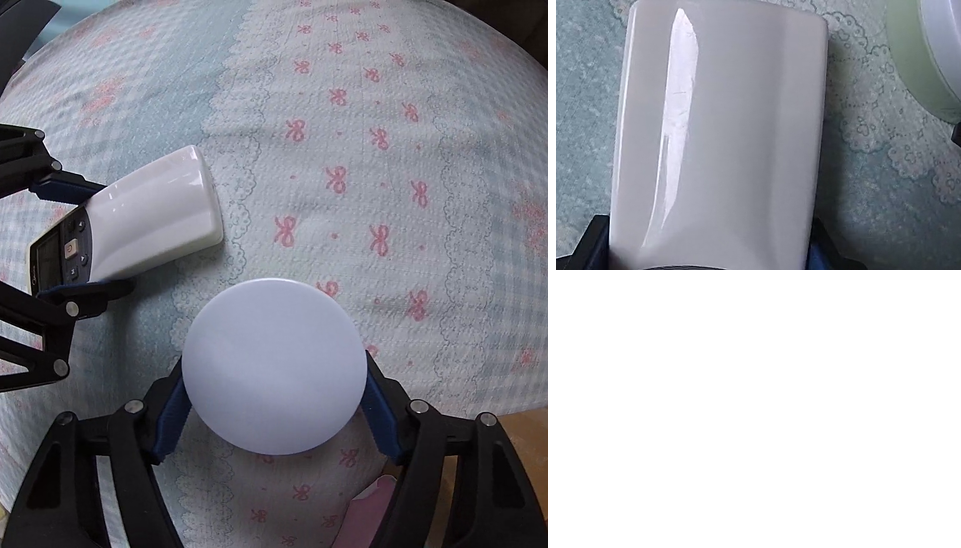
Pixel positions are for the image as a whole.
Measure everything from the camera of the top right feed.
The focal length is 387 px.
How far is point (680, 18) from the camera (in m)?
0.102
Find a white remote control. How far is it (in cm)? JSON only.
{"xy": [714, 196], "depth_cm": 10.1}
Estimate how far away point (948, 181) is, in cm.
11.9
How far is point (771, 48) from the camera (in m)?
0.101
